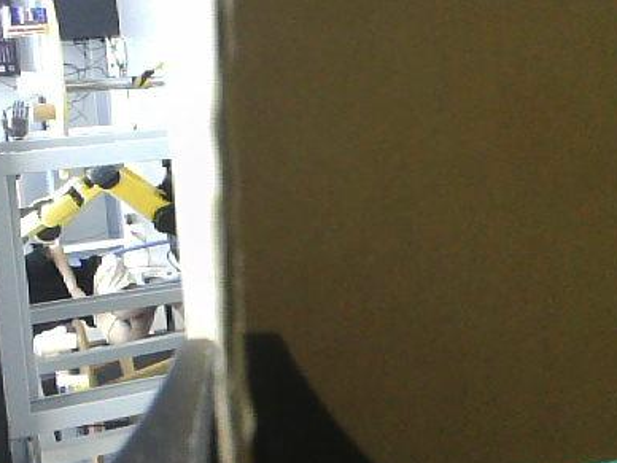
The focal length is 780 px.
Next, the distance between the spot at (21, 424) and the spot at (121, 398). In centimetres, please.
15.6cm
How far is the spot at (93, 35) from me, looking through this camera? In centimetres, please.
344.0cm
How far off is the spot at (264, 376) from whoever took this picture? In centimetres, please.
10.2cm
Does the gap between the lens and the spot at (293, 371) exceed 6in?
nope
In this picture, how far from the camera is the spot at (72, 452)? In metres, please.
1.191m
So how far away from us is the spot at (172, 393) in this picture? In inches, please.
3.8in
